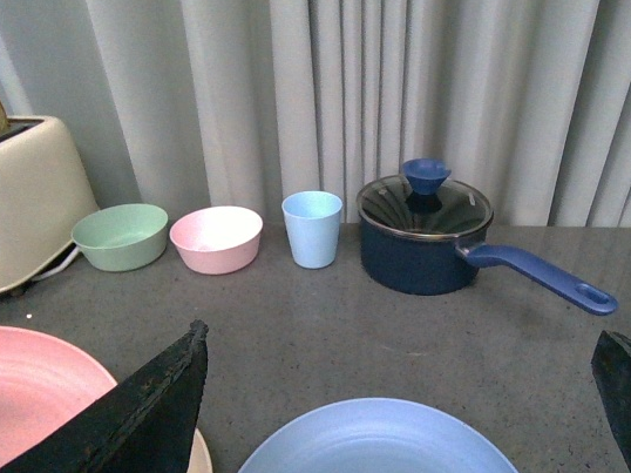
how far to the white plate located at (x=366, y=455) from the fingertips -> ~31.0 centimeters
how far to the pale plate located at (x=41, y=379) from the fingertips -> ~34.3 centimeters
